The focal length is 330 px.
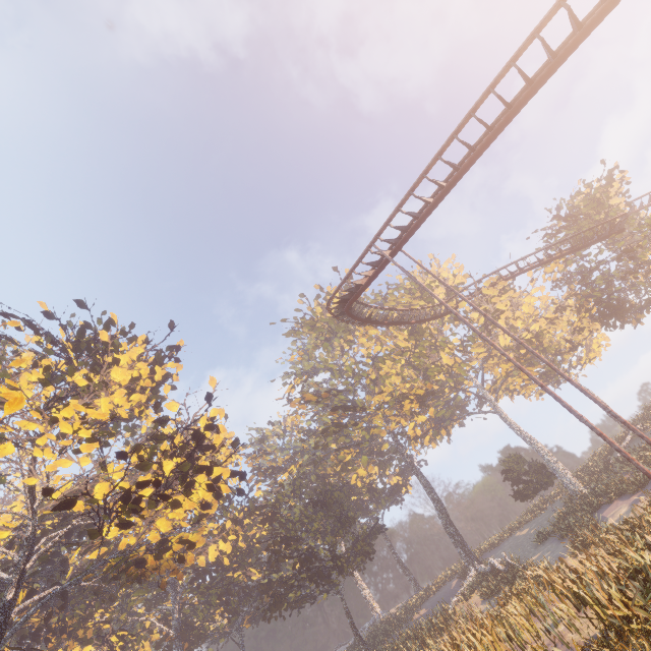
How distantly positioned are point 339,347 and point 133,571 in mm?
33568

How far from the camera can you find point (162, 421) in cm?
2120

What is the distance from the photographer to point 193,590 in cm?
3925

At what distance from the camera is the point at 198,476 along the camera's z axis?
837 inches

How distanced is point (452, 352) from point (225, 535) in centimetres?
3313

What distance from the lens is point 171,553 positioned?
22.9 metres

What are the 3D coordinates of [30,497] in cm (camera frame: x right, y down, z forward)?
(-1872, 1092, 2062)

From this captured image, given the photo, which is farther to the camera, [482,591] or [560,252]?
[560,252]

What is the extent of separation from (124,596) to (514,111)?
54.5 meters

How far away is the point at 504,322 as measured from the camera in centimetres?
3928

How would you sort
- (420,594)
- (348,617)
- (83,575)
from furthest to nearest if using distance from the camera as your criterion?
(420,594) > (348,617) > (83,575)

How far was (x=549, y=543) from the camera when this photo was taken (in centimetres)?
2753

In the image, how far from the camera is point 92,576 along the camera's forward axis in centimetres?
2022

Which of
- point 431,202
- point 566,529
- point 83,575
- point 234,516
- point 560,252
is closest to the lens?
point 431,202

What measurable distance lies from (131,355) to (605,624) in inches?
1088

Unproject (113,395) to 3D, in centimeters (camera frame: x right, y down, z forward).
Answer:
(-1595, 524, 2448)

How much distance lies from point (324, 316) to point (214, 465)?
3056 centimetres

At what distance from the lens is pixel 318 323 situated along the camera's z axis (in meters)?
48.8

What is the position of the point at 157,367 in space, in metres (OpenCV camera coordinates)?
(-15.34, 3.85, 29.66)

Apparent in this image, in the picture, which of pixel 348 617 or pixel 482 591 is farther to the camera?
pixel 348 617

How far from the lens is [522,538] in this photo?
34969mm

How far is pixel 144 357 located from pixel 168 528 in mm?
17077

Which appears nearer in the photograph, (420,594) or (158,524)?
(158,524)
